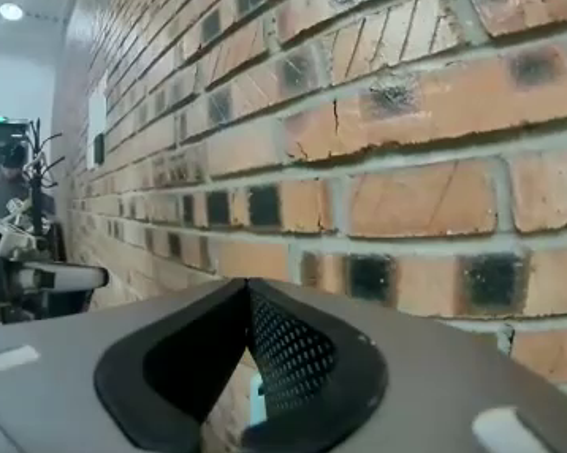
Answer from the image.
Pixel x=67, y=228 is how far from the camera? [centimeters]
150.7 centimeters
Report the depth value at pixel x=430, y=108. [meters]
0.142 meters
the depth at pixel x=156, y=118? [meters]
0.356 meters
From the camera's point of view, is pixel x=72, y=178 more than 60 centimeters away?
yep
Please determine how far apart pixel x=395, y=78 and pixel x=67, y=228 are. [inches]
89.2 inches
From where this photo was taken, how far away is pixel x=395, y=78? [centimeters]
14.8 centimeters
